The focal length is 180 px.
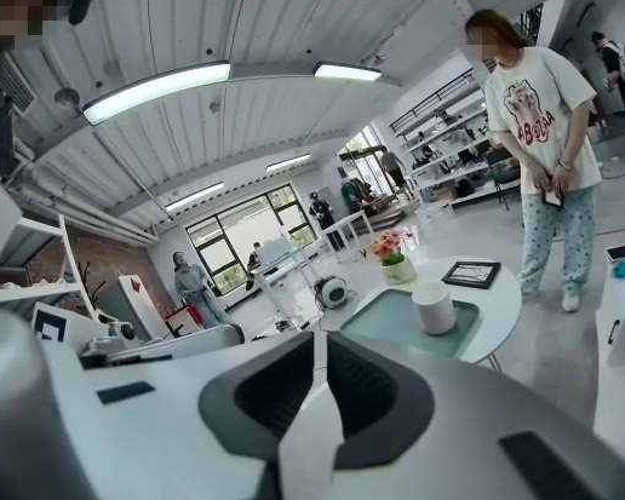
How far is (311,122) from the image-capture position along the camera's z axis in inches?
129.43

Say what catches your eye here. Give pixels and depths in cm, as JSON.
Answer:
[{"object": "tray", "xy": [385, 323], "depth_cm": 47.3}, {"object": "cup", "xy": [434, 309], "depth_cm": 31.8}]

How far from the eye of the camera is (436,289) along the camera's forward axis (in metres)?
0.34

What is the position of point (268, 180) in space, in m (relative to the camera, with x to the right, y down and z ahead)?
(-1.267, -1.959, 4.912)

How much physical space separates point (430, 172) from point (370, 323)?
142.51 inches

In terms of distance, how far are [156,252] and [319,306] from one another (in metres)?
4.29

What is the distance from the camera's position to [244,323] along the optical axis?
10.155 ft

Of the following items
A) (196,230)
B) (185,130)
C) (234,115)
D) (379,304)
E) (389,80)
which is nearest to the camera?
(379,304)

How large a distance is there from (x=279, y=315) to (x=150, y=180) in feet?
10.03

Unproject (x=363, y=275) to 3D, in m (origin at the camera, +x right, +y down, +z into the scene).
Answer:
(0.756, 0.378, 2.616)

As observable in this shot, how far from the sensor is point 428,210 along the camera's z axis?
9.648 feet

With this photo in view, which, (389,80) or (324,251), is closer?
(389,80)

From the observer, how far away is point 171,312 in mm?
3285

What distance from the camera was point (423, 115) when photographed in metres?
2.52

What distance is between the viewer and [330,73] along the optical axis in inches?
63.17

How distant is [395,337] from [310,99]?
3.46m

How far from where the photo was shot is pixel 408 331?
0.40 meters

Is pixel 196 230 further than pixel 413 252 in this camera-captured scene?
Yes
